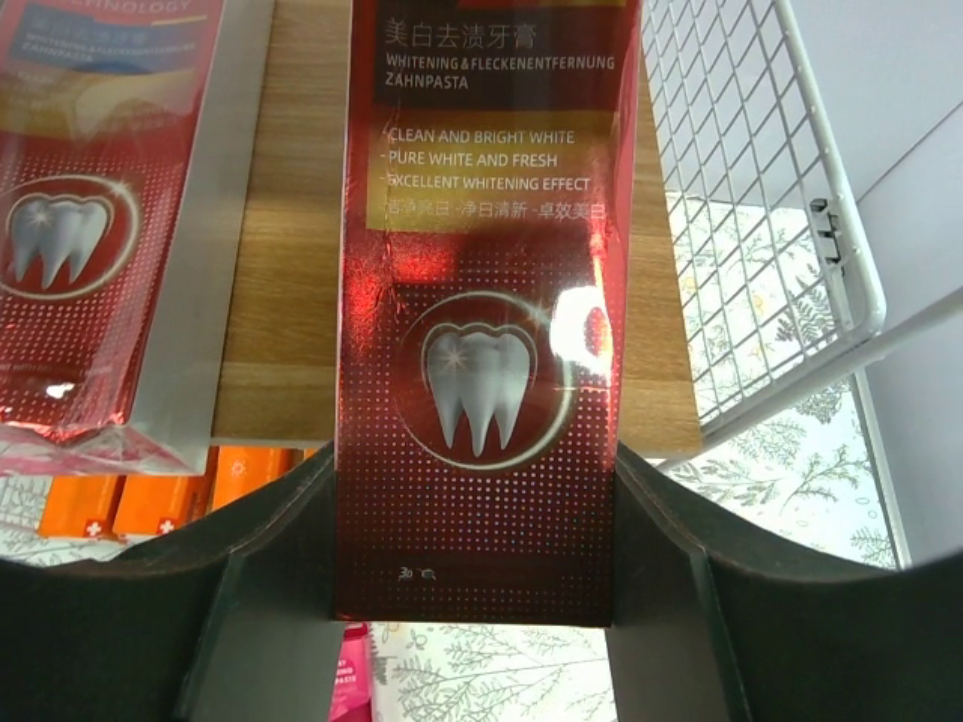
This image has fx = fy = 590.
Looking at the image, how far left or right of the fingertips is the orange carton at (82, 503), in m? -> left by 0.227 m
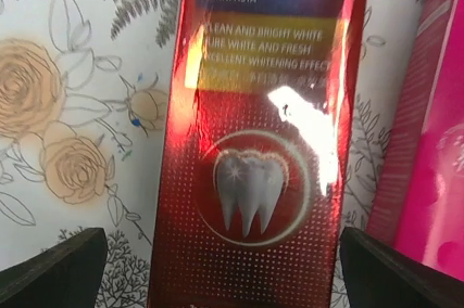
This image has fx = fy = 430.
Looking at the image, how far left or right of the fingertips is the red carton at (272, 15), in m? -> right by 0.015 m
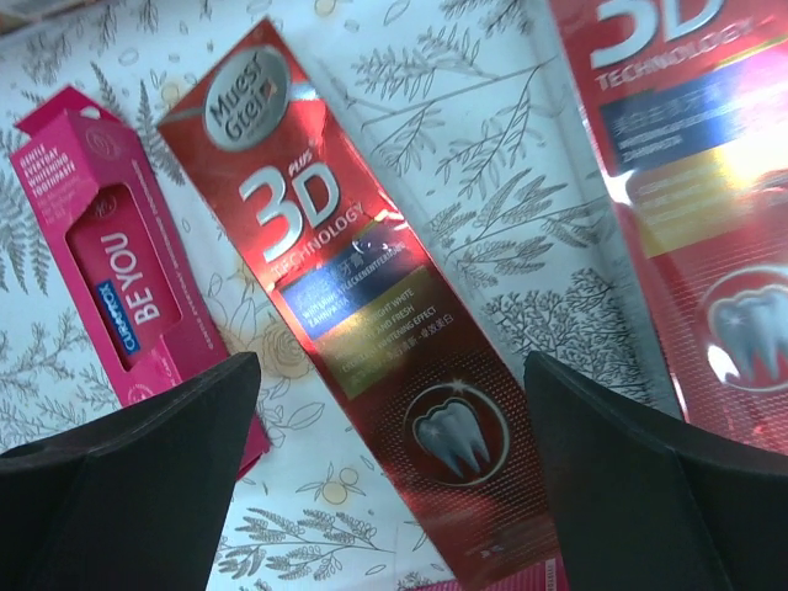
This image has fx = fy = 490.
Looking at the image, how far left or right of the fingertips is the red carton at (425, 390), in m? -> right by 0.011 m
